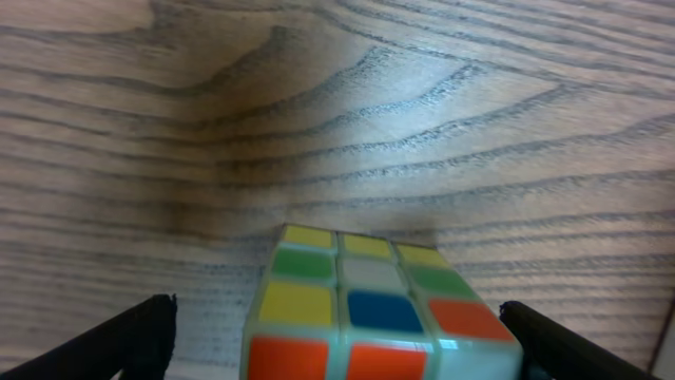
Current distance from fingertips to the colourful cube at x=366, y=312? 0.9 inches
